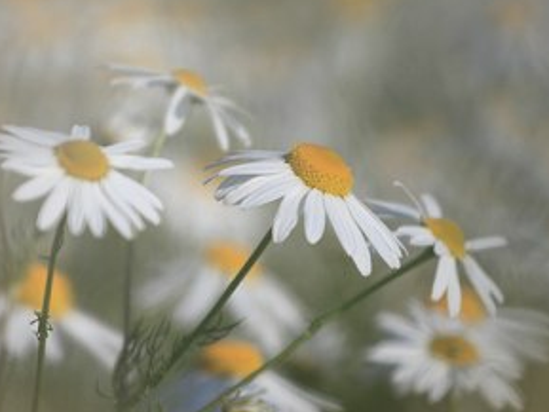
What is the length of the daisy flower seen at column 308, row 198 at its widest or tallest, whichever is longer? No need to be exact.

4 cm

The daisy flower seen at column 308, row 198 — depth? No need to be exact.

35 cm

